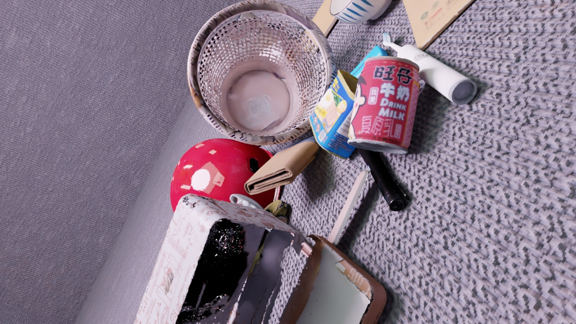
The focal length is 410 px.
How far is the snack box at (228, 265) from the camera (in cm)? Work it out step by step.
Edge pixels: (217, 221), (228, 304)
True size ~ 12.5 cm
Size in the image = sqrt((228 - 217)**2 + (304 - 221)**2) = 84 px
Distance from the camera = focal length * true size / size in the image = 410 * 12.5 / 84 = 61.0 cm
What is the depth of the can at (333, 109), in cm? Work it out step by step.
Edge pixels: (341, 70), (338, 157)
True size ~ 11.8 cm
Size in the image = sqrt((341 - 338)**2 + (157 - 70)**2) = 87 px
Distance from the camera = focal length * true size / size in the image = 410 * 11.8 / 87 = 55.6 cm
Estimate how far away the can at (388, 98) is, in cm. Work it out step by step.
Edge pixels: (394, 56), (377, 151)
True size ~ 10.4 cm
Size in the image = sqrt((394 - 377)**2 + (151 - 56)**2) = 97 px
Distance from the camera = focal length * true size / size in the image = 410 * 10.4 / 97 = 44.0 cm
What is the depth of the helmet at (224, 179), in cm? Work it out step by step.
Edge pixels: (169, 193), (278, 190)
True size ~ 20.0 cm
Size in the image = sqrt((278 - 169)**2 + (193 - 190)**2) = 109 px
Distance from the camera = focal length * true size / size in the image = 410 * 20.0 / 109 = 75.2 cm
